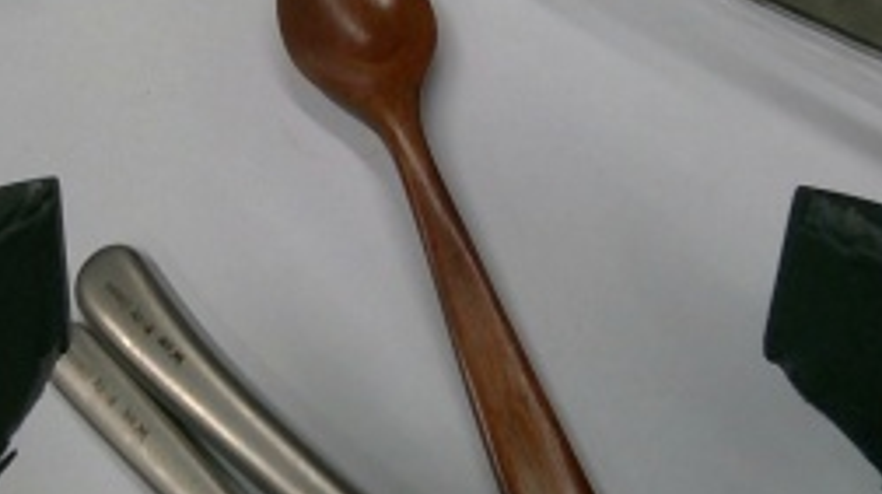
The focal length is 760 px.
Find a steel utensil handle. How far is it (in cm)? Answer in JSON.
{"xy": [131, 310], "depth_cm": 16.7}
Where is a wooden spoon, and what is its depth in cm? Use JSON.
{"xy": [358, 19], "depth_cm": 19.5}
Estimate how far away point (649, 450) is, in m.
0.138
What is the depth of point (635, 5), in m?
0.208
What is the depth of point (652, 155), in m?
0.177
